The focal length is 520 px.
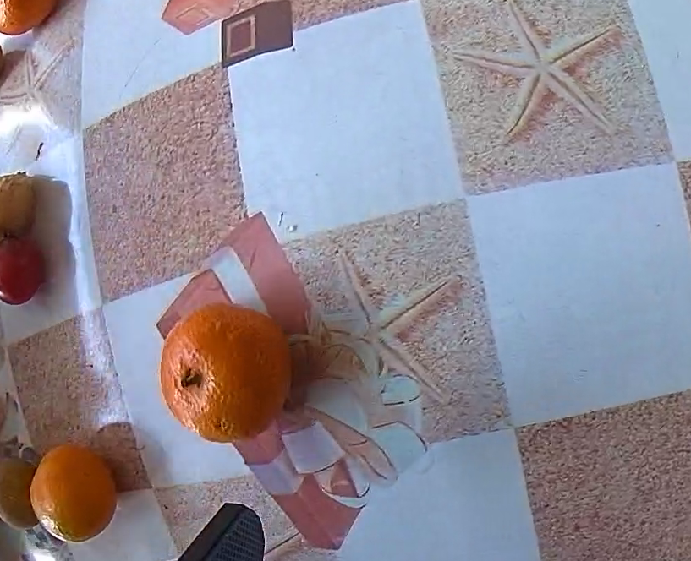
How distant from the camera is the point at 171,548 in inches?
8.88

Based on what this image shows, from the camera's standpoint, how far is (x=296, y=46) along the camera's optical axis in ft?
0.605

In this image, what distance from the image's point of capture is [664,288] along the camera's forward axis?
5.92 inches

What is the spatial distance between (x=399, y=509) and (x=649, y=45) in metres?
0.196

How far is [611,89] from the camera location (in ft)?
0.495

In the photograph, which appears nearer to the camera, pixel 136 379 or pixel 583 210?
pixel 583 210

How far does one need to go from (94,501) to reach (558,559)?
0.205 m

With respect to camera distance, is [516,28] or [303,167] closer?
[516,28]

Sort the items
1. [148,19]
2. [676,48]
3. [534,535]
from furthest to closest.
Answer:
[148,19]
[534,535]
[676,48]

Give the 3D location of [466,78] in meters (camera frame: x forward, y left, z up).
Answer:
(0.166, -0.038, 0.070)

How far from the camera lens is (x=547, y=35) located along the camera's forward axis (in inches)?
6.16

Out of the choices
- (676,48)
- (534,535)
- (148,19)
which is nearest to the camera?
(676,48)

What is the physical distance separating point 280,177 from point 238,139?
0.025m

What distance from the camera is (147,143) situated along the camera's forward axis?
0.208 m

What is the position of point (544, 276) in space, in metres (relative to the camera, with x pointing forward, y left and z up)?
(0.164, -0.065, 0.002)

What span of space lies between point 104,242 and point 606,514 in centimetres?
23.8

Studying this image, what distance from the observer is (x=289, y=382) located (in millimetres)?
181

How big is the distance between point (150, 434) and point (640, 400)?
0.205 m

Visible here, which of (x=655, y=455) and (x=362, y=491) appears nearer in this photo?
(x=655, y=455)

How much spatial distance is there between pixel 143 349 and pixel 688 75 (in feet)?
0.781

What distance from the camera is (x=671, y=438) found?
152 millimetres

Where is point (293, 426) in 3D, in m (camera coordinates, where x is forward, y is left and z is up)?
(0.197, 0.021, -0.055)

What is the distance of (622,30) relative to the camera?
0.484ft
